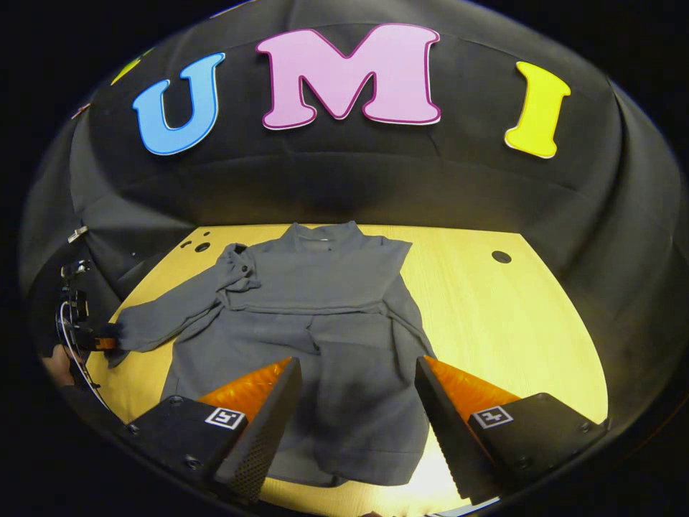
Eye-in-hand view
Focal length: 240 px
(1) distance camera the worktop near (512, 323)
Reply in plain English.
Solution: It's roughly 31.3 cm from the lens.
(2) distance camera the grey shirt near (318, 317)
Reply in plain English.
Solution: It's roughly 37.2 cm from the lens.
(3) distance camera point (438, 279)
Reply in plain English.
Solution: It's roughly 43.3 cm from the lens.
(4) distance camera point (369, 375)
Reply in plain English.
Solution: It's roughly 25.5 cm from the lens.
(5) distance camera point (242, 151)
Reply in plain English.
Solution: It's roughly 44.6 cm from the lens.
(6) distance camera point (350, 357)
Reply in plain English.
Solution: It's roughly 27.3 cm from the lens.
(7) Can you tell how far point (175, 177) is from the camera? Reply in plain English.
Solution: Depth: 50.5 cm.
